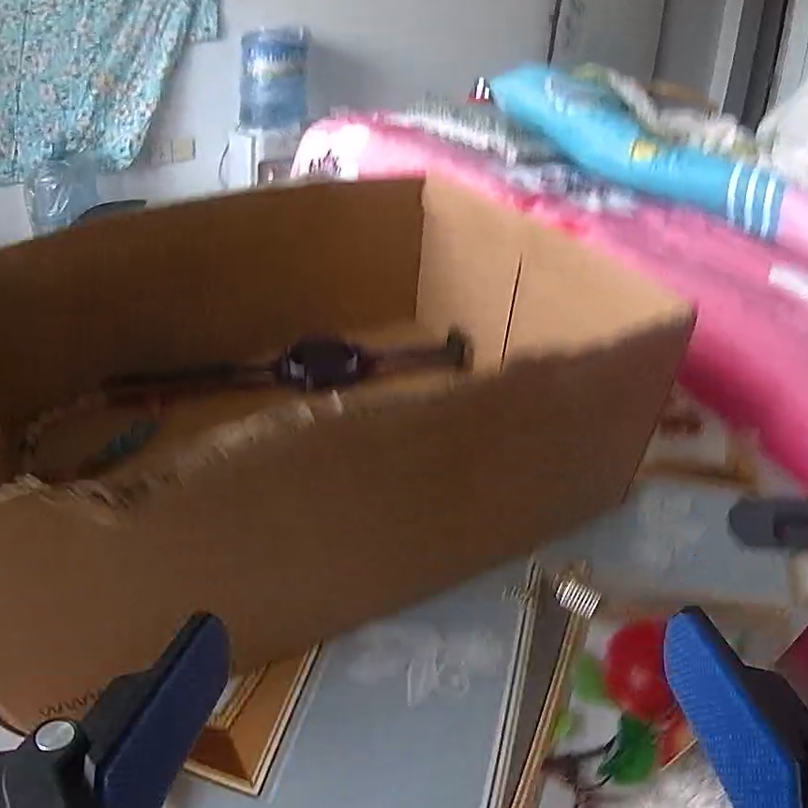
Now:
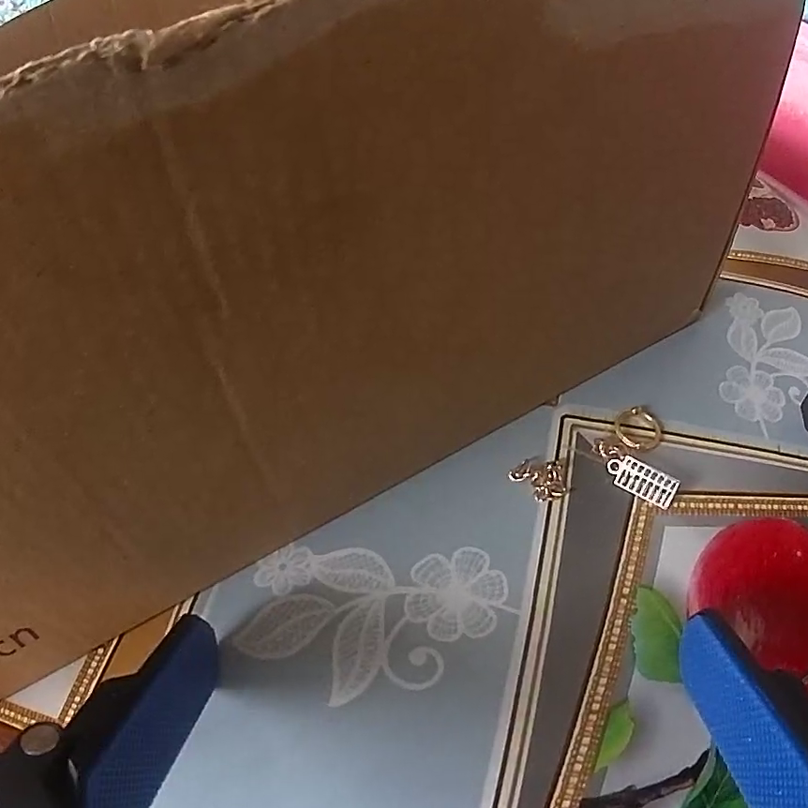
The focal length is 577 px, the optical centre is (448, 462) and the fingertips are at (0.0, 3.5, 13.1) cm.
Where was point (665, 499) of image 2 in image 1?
[590, 610]
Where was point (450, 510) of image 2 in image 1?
[469, 607]
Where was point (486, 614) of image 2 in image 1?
[492, 660]
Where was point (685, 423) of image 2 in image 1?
[607, 566]
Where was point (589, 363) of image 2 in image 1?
[550, 531]
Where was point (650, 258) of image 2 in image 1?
[591, 474]
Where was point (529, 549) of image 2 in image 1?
[514, 629]
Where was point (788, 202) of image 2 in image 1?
[700, 413]
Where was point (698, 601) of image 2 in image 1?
[608, 663]
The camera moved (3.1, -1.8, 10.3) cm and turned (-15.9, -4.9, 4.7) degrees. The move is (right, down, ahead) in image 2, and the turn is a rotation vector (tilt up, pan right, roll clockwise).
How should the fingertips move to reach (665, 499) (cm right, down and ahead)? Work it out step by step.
In image 1: (590, 610)
Lens distortion: too large to triangulate
Estimated depth ~ 13.2 cm
Right of the camera ~ 5.2 cm
Down from the camera ~ 0.9 cm
Offset = (right, down, depth) - fingertips = (5.2, 0.9, 13.2) - (0.0, 3.5, 13.1) = (5.2, -2.6, 0.1) cm
Is that point where the fingertips would close? no
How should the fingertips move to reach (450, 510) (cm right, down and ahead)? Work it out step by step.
In image 1: (469, 607)
Lens distortion: small
Without the rotation = (469, 607) rotated by (15.9, 4.9, -4.7) degrees = (523, 440)
Disparity in x = 523 - 450 = 73 px
Pixels from centre = 523 - 448 = 75 px
Depth = (focal length * move right - pixels from centre * move ahead) / disparity = (577 * 3.1 - 75 * 10.3) / 73 = (1788.7 - 772.5) / 73 = 1016.2 / 73 = 13.9 cm
Right of the camera = (x - centre x) * depth / focal length = (450 - 448) * 13.9 / 577 = 0.0 cm
Down from the camera = (y - centre y) * depth / focal length = (510 - 462) * 13.9 / 577 = 1.2 cm
Offset = (right, down, depth) - fingertips = (0.0, 1.2, 13.9) - (0.0, 3.5, 13.1) = (0.0, -2.3, 0.8) cm
Is that point where the fingertips would close? no
